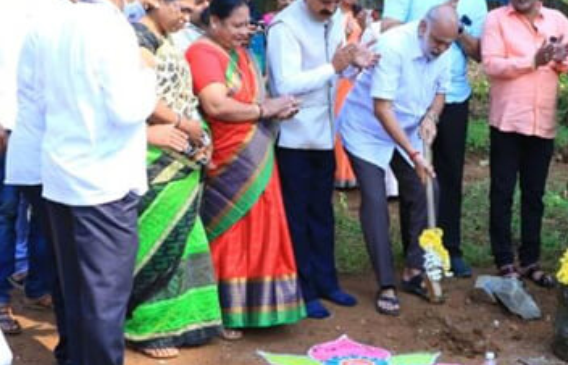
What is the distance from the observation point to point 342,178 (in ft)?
24.5

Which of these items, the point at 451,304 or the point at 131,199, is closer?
the point at 131,199

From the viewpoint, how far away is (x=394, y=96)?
5104mm

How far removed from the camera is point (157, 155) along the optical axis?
4.27 metres

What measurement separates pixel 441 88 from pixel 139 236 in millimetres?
2037

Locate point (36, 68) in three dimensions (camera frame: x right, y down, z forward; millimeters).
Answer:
(-952, -440, 3832)

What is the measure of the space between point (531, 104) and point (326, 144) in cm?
125

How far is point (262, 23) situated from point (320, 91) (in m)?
2.19

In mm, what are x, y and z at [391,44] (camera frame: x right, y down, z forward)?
(590, -757, 5082)

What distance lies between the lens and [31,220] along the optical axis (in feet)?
16.1

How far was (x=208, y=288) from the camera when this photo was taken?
4.49 meters

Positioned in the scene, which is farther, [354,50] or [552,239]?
[552,239]

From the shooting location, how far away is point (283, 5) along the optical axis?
737 cm

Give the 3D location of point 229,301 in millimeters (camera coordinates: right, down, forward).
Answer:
(-267, 598, 4720)

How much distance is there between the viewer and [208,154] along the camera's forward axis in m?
4.49

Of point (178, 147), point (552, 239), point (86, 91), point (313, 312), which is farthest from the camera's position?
point (552, 239)

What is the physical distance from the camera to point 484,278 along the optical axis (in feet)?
17.3

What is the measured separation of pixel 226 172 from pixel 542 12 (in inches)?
85.7

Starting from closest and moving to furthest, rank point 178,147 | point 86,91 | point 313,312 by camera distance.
point 86,91 → point 178,147 → point 313,312

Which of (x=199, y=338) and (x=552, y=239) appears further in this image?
(x=552, y=239)

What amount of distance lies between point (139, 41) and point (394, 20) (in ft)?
6.67

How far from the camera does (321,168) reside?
5.10 m

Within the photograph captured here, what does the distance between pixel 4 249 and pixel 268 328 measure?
1.36m
